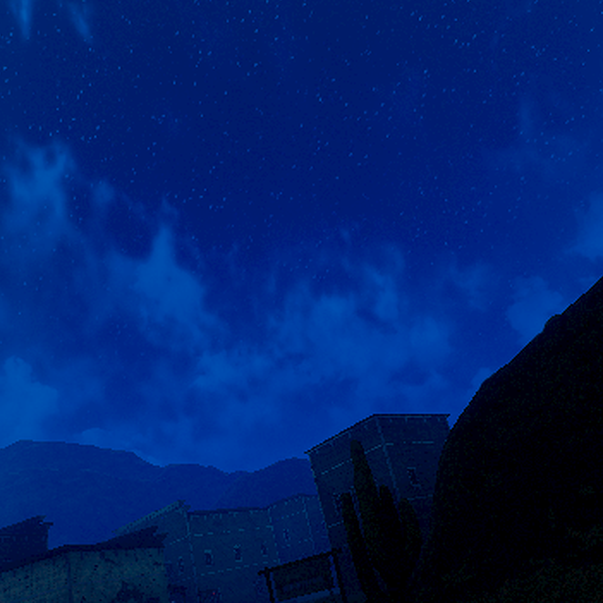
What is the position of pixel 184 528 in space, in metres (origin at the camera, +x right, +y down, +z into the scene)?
(-12.14, 23.54, 55.07)

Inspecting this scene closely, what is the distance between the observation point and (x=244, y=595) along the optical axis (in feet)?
181

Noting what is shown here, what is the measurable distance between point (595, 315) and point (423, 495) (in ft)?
85.5

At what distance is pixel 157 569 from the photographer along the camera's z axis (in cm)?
4130

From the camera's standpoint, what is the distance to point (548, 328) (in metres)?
15.9

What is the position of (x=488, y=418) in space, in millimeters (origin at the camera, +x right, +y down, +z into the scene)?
(5059, 3119, 14191)

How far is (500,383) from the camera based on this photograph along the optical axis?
1512 cm

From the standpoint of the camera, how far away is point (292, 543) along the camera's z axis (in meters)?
73.9

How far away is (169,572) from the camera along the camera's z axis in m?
55.4

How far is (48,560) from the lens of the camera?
3487cm

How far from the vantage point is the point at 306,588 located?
63.3ft

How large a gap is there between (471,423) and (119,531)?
59.1 m

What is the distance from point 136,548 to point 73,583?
681 cm

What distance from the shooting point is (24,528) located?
48798 millimetres

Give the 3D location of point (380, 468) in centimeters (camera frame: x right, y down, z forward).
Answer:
(551, 1149, 3647)
